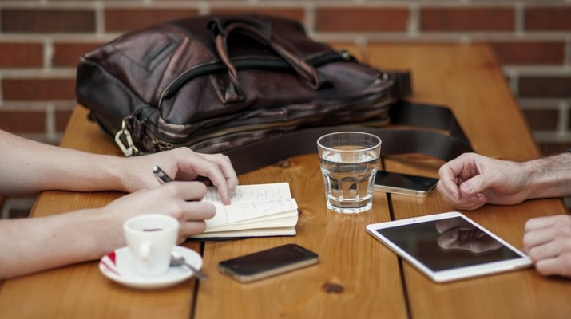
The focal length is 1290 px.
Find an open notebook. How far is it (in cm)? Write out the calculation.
Pixel: (253, 212)
Edges: (191, 236), (296, 206)
Apparent size = sqrt((296 - 191)^2 + (236 - 206)^2) = 109 px
Real size ≈ 13.5 cm
Distance = focal length * real size / apparent size = 1290 * 13.5 / 109 = 159.8 cm
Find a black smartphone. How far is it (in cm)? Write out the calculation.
Pixel: (268, 262)
Edges: (220, 271), (316, 254)
Apparent size = sqrt((316 - 220)^2 + (271 - 254)^2) = 97 px
Real size ≈ 11.2 cm
Distance = focal length * real size / apparent size = 1290 * 11.2 / 97 = 148.9 cm
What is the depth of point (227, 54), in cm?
186.8
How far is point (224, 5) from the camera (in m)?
2.616
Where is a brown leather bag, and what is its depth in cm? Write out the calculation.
Pixel: (229, 84)
Edges: (76, 88), (408, 84)
Apparent size = sqrt((408 - 76)^2 + (88 - 84)^2) = 332 px
Real size ≈ 49.0 cm
Distance = focal length * real size / apparent size = 1290 * 49.0 / 332 = 190.4 cm
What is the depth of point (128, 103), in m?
1.872
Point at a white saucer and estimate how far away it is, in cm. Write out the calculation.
Pixel: (133, 280)
Edges: (100, 269), (201, 266)
Apparent size = sqrt((201 - 100)^2 + (269 - 266)^2) = 101 px
Real size ≈ 11.3 cm
Distance = focal length * real size / apparent size = 1290 * 11.3 / 101 = 144.3 cm
